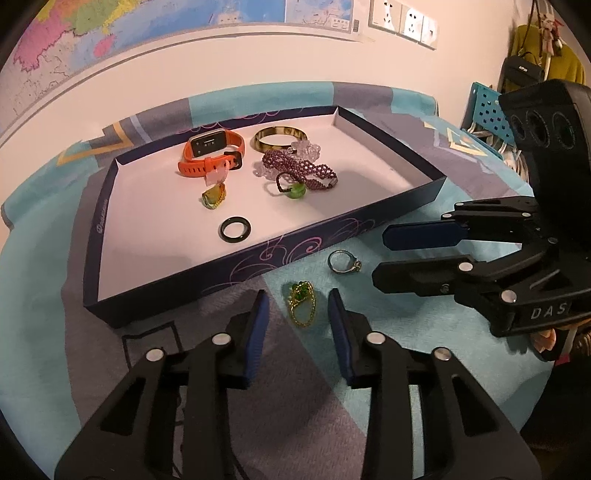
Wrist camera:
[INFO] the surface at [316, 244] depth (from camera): 14.3 centimeters.
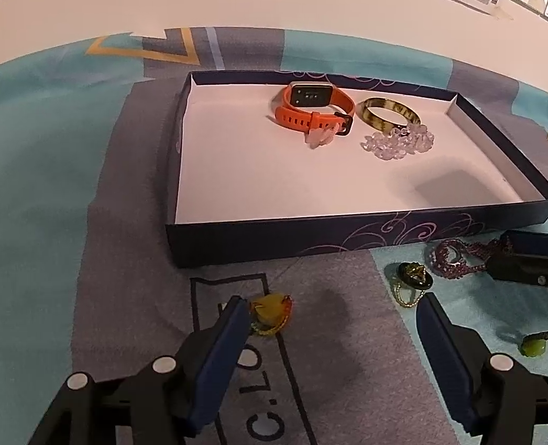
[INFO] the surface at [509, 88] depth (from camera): 41.3 centimeters.
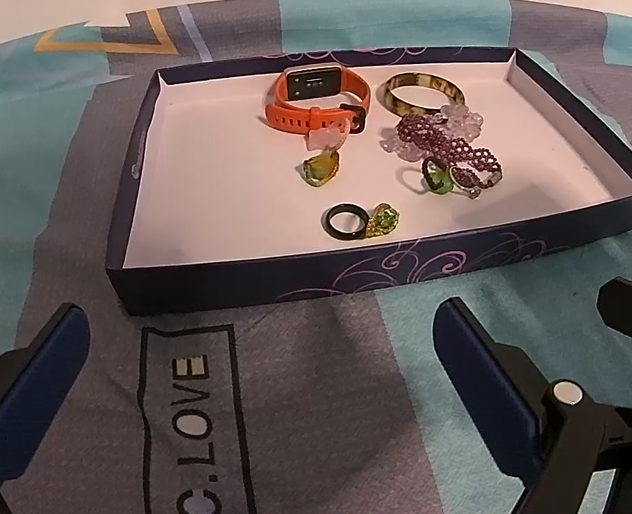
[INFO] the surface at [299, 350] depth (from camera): 17.0 centimeters.
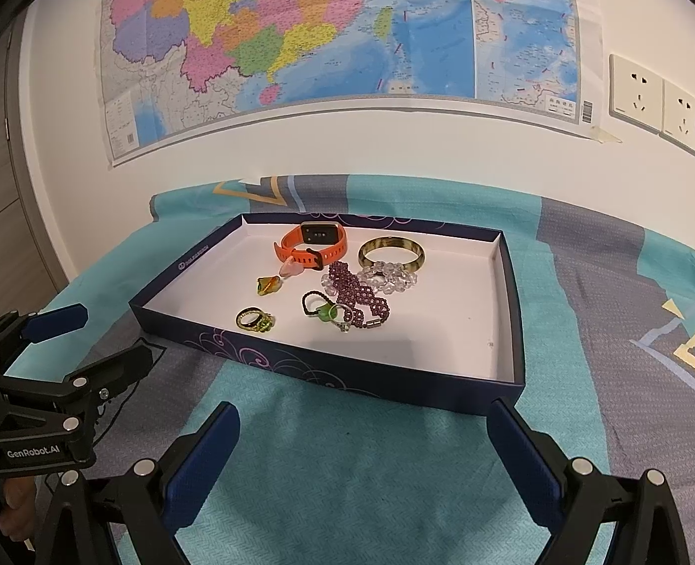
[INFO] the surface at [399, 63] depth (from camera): 30.2 centimeters.
